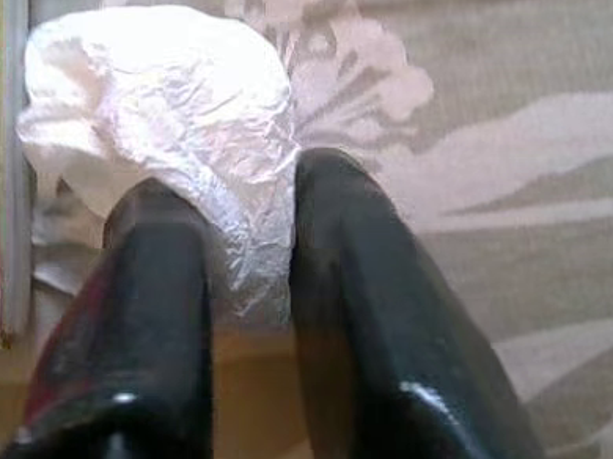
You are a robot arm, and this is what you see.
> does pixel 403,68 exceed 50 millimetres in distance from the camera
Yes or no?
Yes
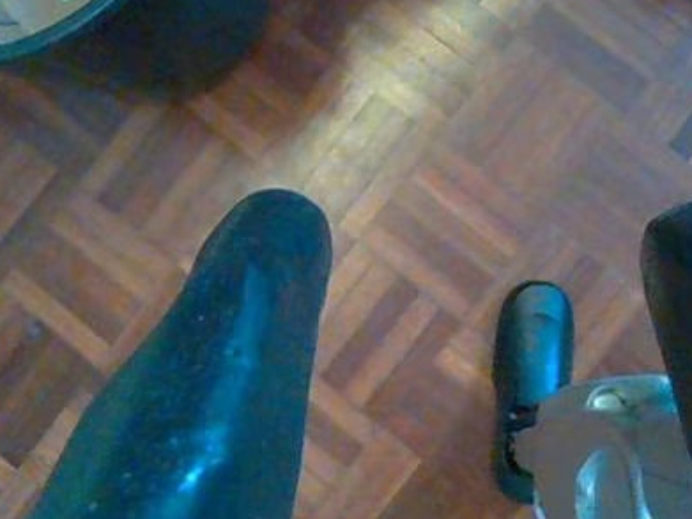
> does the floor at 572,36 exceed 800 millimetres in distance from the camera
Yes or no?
No
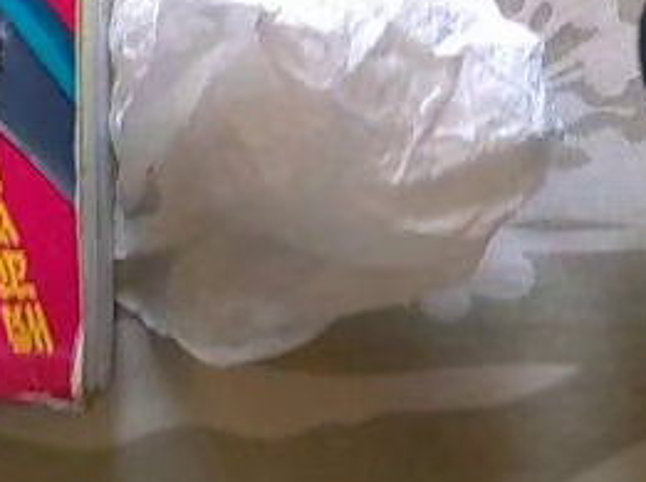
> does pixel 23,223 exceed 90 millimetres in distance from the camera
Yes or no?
Yes
